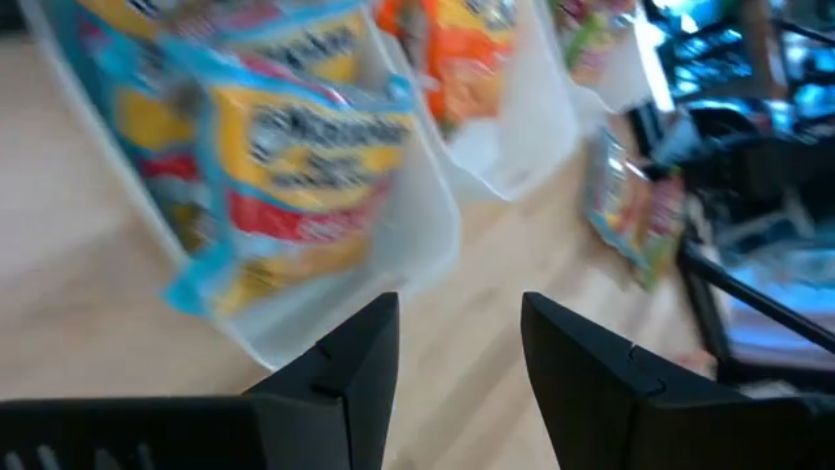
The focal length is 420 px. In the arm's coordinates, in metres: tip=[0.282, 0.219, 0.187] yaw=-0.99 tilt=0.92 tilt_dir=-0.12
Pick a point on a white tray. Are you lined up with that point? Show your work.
White tray: at (277, 328)
Going straight down, the gripper lands at: (235, 345)
Error right in the image ≈ 0.023 m
Error up in the image ≈ 0.011 m
Image right, in the arm's axes = (cos(yaw), sin(yaw)) = (cos(-0.99), sin(-0.99)) = (0.549, -0.836)
Image up, in the arm's axes = (-sin(yaw), cos(yaw)) = (0.836, 0.549)
Move = error right × image right + error up × image up = 0.023 × (0.549, -0.836) + 0.011 × (0.836, 0.549) = (0.022, -0.013) m
Goal = tip + move = (0.282, 0.219) + (0.022, -0.013) = (0.304, 0.206) m
Length of the move = √(0.022² + (-0.013)²) = 0.026 m
Lined up (within 0.02 m)? 0.026 ≥ 0.02, so no
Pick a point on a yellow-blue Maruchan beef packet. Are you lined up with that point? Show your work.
Yellow-blue Maruchan beef packet: at (303, 137)
Going straight down, the gripper lands at: (235, 345)
Error right in the image ≈ -0.016 m (measured parallel to the ground, though from here the point appears right of the landing spot)
Error up in the image ≈ 0.080 m
Image right, in the arm's axes = (cos(yaw), sin(yaw)) = (cos(-0.99), sin(-0.99)) = (0.549, -0.836)
Image up, in the arm's axes = (-sin(yaw), cos(yaw)) = (0.836, 0.549)
Move = error right × image right + error up × image up = -0.016 × (0.549, -0.836) + 0.080 × (0.836, 0.549) = (0.058, 0.057) m
Goal = tip + move = (0.282, 0.219) + (0.058, 0.057) = (0.340, 0.276) m
Length of the move = √(0.058² + 0.057²) = 0.081 m
Lined up (within 0.02 m)? 0.081 ≥ 0.02, so no
